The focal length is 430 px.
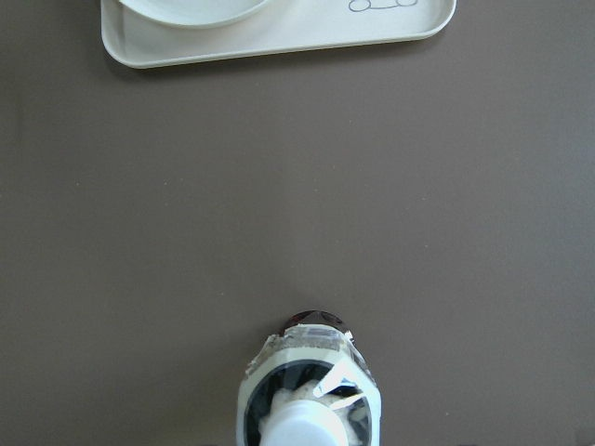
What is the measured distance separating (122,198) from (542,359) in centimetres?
36.7

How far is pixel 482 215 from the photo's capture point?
1.153 feet

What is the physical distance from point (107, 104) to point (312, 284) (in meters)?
0.241

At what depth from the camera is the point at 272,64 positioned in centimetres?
37.7

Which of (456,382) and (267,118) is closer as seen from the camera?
(456,382)

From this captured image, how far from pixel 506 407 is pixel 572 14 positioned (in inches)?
13.14

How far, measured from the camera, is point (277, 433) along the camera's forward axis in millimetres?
139

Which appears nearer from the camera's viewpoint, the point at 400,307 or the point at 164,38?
the point at 400,307

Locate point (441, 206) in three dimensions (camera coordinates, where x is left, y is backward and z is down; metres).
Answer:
(-0.117, -0.354, -0.012)

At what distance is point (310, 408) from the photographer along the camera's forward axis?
0.146 m

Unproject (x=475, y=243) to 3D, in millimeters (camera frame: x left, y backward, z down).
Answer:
(-144, -349, 18)

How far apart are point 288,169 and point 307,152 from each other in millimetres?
21

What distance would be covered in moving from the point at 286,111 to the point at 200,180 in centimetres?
9.6

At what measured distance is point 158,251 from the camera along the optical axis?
14.27 inches

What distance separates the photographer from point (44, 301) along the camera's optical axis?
0.362m

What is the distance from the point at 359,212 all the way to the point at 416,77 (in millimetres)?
127

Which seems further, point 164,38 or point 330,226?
point 164,38

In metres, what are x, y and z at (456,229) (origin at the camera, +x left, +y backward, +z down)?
(-0.129, -0.351, 0.006)

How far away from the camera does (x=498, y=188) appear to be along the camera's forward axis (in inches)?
13.92

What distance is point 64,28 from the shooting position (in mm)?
393

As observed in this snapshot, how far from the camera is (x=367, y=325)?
1.134 feet
